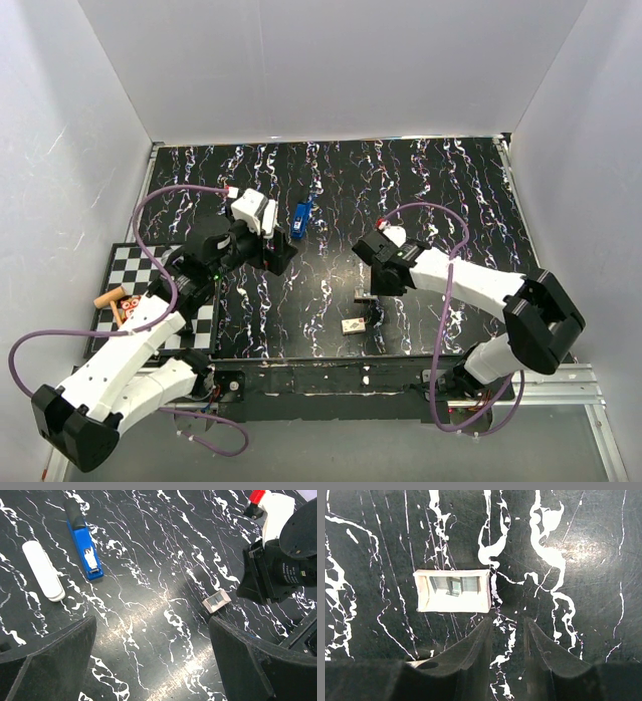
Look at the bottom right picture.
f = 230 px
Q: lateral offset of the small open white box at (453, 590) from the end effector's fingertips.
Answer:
Left by 4.2cm
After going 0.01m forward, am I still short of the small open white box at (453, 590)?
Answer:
Yes
